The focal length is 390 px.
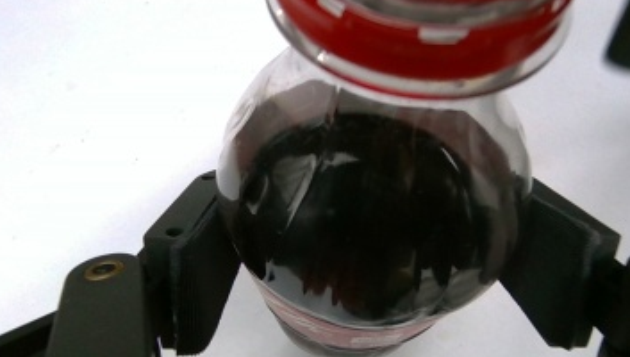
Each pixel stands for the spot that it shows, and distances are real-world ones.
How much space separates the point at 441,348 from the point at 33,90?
30.3 centimetres

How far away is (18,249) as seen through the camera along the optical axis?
0.216 metres

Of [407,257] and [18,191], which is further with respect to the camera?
[18,191]

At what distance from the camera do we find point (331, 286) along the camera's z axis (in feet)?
0.216

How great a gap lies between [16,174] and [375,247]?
0.257 m

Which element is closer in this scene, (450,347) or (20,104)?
(450,347)

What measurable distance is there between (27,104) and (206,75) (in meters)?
0.116

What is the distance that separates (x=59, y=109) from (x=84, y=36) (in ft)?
0.223

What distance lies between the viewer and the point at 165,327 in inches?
2.97

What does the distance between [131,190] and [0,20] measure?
190 mm

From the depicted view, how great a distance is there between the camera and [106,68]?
28.0 centimetres

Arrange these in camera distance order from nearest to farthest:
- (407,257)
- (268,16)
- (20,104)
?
1. (407,257)
2. (20,104)
3. (268,16)

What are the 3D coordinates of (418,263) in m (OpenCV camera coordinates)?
(0.017, 0.014, 0.063)

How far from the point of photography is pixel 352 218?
6.3cm

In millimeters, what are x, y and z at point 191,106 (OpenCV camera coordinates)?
(-82, -48, 265)

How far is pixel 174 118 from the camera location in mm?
260

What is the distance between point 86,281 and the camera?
0.068m

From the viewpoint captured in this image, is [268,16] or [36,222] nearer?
[36,222]

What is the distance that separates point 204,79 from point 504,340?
0.247 m

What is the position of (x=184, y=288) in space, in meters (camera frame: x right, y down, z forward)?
(-0.025, 0.021, 0.074)

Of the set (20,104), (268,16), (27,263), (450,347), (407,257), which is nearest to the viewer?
(407,257)

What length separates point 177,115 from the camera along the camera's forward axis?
0.856 feet

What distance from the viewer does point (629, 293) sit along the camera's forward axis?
0.206 feet
